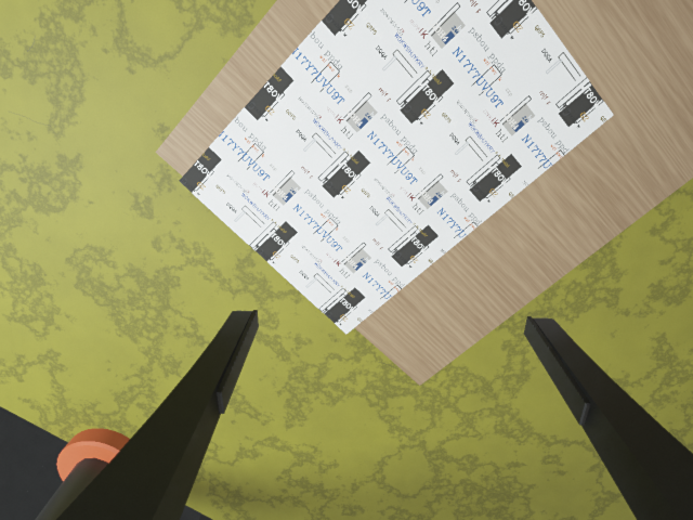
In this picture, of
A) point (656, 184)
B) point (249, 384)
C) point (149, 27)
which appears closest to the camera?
point (149, 27)

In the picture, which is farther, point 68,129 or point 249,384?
point 249,384

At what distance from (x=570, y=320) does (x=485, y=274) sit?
0.099 meters

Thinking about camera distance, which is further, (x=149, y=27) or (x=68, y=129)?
(x=68, y=129)

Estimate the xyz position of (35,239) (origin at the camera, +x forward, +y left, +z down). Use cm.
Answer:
(40.8, 29.0, -1.9)

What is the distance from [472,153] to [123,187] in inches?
11.95

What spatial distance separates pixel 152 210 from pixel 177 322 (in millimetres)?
115

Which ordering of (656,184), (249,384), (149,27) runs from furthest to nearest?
1. (249,384)
2. (656,184)
3. (149,27)

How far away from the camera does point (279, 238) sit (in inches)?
15.63

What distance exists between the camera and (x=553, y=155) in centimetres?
36.2

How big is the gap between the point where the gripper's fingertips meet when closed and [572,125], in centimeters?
31.0

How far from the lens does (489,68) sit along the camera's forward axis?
0.340 m

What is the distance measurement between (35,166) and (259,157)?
0.651ft

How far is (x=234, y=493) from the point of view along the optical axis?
52.1 cm

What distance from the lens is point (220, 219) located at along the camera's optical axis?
0.394m

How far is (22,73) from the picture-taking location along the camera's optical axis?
0.354 metres

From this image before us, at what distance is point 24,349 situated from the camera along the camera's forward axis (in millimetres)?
453

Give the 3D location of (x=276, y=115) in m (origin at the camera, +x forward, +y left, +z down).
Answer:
(0.357, 0.057, -0.118)

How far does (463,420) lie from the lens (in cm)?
47.0

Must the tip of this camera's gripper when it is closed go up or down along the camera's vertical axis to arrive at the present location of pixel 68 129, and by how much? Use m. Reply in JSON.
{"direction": "up", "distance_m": 0.128}

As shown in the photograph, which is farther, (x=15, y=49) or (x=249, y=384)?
(x=249, y=384)

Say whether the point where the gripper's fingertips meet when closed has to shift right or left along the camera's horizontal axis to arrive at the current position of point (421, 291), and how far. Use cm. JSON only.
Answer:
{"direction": "right", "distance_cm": 5.8}

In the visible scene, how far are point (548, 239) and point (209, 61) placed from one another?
0.323 metres

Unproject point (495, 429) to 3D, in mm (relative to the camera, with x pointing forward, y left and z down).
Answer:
(473, -161, 183)

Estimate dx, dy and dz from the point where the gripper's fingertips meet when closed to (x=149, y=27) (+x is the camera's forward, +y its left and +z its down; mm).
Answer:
(211, 165, -198)

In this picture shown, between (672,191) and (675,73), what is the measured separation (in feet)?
0.311

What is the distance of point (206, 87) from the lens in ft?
1.159
